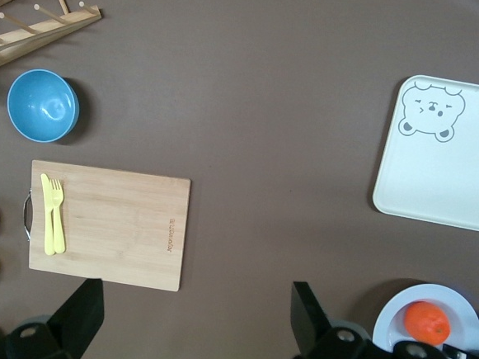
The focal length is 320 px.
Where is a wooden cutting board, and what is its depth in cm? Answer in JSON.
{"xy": [124, 218], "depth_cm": 65.6}
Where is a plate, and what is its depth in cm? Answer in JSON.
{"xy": [390, 332], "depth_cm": 64.5}
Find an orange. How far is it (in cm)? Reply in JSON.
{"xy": [426, 323], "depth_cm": 60.3}
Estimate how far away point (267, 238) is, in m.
0.653
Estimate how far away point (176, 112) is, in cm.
63.3
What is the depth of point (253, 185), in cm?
64.1
